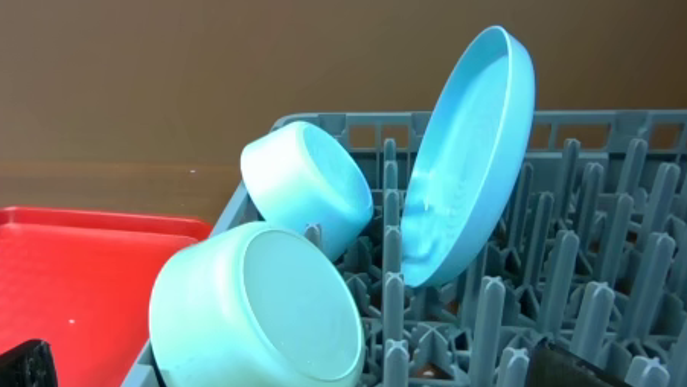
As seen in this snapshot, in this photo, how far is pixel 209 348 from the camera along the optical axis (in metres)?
0.206

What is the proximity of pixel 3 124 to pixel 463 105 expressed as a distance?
0.637 m

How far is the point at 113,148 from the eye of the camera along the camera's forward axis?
26.09 inches

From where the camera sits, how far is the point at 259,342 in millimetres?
206

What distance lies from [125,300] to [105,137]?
1.126 feet

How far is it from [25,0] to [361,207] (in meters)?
0.529

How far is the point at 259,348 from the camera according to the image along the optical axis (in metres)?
0.205

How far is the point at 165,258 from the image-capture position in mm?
453

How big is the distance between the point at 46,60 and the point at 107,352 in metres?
0.457

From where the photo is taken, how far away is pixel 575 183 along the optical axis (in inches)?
20.23

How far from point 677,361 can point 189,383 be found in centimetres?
25.5

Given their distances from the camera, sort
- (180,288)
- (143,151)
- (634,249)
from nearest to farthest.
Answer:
(180,288) < (634,249) < (143,151)

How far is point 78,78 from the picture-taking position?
2.038 ft

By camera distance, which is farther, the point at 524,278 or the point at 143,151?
the point at 143,151

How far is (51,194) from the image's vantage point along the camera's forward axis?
58.5 centimetres

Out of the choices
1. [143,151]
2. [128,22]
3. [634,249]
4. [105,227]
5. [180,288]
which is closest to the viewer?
[180,288]

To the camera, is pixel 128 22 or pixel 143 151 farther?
pixel 143 151

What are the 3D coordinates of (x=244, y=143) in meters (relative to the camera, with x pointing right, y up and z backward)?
(-0.131, 0.065, -0.643)

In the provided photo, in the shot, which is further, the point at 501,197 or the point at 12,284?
the point at 12,284

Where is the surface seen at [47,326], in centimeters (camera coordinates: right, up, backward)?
(-23.3, -10.6, -36.7)

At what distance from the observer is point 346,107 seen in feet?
2.008

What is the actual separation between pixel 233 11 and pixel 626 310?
1.592 feet

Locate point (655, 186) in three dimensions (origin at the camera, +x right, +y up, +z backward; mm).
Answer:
(245, 6, -416)
